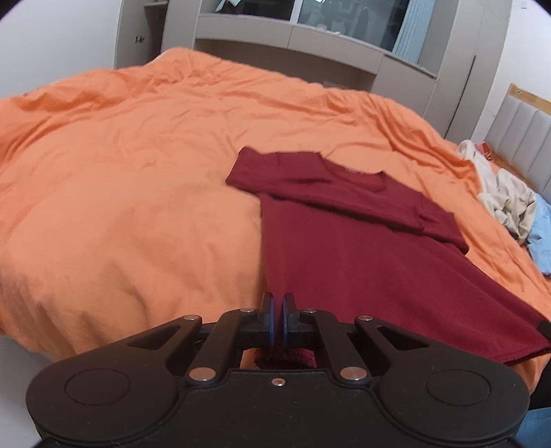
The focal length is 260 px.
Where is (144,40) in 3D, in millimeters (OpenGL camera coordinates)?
(-1141, 1666, -1466)

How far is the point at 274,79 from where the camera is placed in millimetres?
1026

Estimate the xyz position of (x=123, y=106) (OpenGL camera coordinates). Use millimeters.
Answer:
(-482, 406, -613)

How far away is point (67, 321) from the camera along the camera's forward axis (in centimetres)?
13.4

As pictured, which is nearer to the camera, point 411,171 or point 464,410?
point 464,410

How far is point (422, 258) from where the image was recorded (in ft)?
1.09

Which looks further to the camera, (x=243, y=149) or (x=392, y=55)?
(x=392, y=55)

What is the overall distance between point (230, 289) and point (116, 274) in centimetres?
9.2

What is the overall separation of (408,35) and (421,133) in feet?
5.46

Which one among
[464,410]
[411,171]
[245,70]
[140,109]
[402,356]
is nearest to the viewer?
[464,410]

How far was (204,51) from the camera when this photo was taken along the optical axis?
1581mm

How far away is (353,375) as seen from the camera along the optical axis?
0.06 m

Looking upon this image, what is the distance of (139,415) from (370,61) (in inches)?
81.49

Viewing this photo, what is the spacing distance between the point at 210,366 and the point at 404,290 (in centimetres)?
25.9

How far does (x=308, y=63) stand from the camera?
163.9 cm

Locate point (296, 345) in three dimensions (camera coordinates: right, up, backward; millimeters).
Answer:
(7, -45, -102)

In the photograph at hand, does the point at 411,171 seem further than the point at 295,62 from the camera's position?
No

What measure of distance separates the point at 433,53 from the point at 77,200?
97.21 inches

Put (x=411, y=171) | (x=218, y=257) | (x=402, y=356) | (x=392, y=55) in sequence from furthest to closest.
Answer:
(x=392, y=55)
(x=411, y=171)
(x=218, y=257)
(x=402, y=356)

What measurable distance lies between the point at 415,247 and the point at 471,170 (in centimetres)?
77.4

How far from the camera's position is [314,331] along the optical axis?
98mm

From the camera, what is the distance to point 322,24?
1.93 meters

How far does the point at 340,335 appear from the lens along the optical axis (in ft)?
0.28
